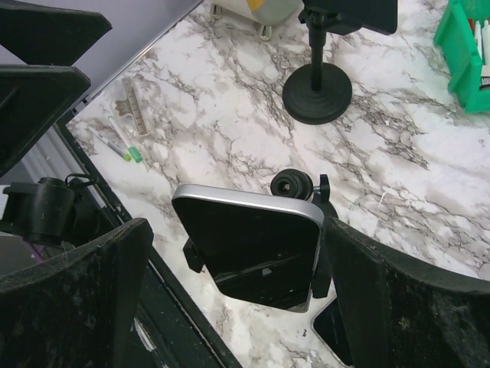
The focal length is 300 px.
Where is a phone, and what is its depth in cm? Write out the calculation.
Pixel: (256, 241)
Opposite edges: (190, 239), (317, 258)
Size in the image = √((317 - 190)² + (258 - 239)²) = 128 px
Actual size ≈ 6.9 cm
Depth = focal length × actual size / size in the image = 300 × 6.9 / 128 = 16.2 cm
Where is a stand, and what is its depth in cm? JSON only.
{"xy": [317, 92], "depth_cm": 47.6}
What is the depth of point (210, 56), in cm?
57.9
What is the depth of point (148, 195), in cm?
51.5
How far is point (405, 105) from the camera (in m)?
0.460
